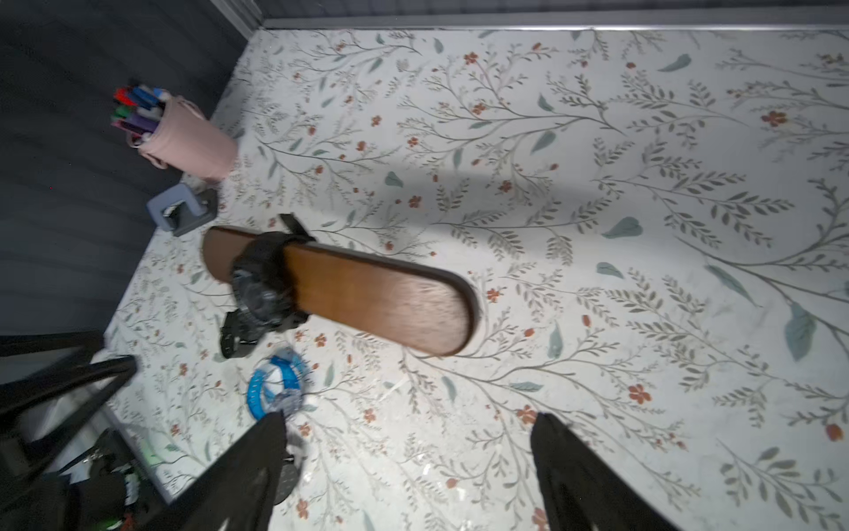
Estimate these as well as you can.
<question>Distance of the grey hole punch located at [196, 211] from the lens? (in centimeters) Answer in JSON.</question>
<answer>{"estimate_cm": 49}</answer>
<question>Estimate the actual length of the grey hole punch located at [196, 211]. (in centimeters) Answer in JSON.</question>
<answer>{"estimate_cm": 11}</answer>
